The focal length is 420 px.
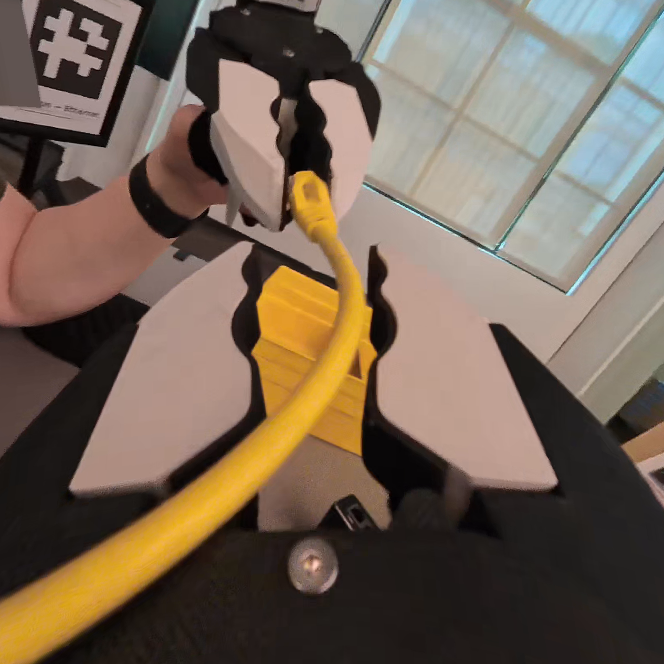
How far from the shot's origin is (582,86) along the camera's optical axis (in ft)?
8.590

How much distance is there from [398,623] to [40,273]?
0.390 m

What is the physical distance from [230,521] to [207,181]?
23.5cm

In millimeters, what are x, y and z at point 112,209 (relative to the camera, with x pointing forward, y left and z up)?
(300, 165, 94)

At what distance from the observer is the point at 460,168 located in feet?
9.327

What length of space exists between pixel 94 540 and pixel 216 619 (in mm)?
21

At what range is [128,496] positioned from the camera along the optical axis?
6.5 cm

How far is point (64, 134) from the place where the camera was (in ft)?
2.455

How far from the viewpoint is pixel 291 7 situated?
0.678 ft

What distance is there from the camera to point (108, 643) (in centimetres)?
4.9

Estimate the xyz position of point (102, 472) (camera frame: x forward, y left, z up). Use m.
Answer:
(0.067, 0.035, -0.020)

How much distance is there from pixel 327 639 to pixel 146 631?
0.063 ft

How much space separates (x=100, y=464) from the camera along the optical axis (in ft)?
0.224

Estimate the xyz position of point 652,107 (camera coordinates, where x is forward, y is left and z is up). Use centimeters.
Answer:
(270.8, -215.6, 153.6)

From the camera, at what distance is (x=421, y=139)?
8.973ft

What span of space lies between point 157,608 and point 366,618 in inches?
0.91

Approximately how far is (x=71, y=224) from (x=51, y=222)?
0.029m

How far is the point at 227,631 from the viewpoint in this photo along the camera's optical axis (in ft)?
0.165
